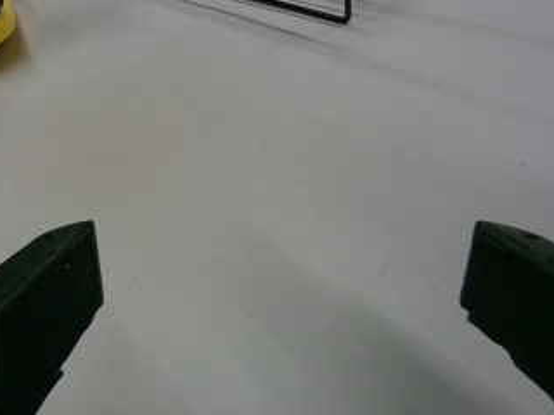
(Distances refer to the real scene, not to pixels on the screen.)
point-to-point distance point (404, 324)–point (210, 95) - 7.0 in
Euclidean point (331, 293)–point (386, 327) - 0.9 in
3D dist point (6, 170) to point (348, 85) - 8.7 in
camera range to point (210, 95) - 9.5 in
depth at point (348, 85) - 8.9 in
camera depth of point (331, 293) - 5.8 in
depth reading for point (128, 376) - 5.4 in
